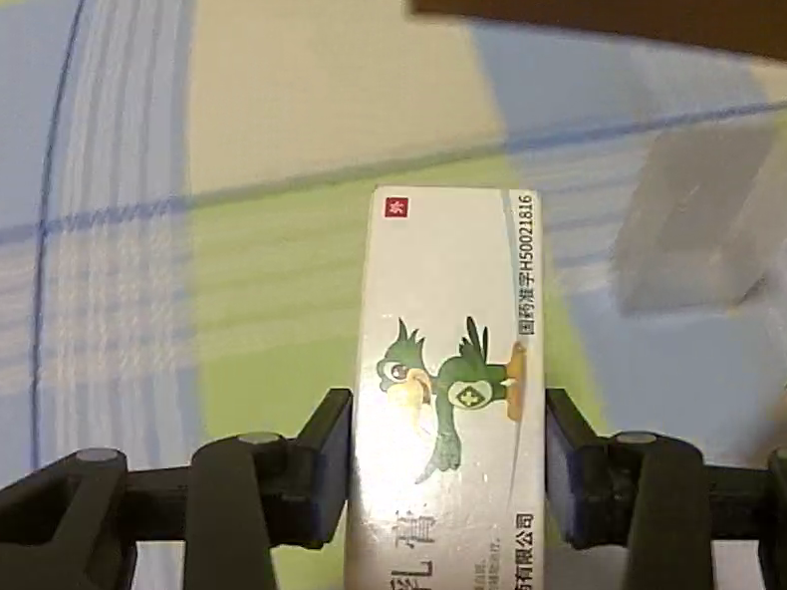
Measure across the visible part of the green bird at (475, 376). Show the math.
Real size: about 2.7 cm
Opposite edges: (401, 405), (522, 358)
Apparent size = sqrt((522 - 401)^2 + (405 - 358)^2) = 130 px
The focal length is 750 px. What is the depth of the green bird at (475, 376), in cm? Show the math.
Depth = focal length * real size / apparent size = 750 * 2.7 / 130 = 15.6 cm
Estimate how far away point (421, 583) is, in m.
0.135
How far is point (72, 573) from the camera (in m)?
0.063
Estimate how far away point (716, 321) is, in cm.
30.2
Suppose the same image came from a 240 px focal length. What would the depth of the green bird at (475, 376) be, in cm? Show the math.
Depth = focal length * real size / apparent size = 240 * 2.7 / 130 = 5.0 cm
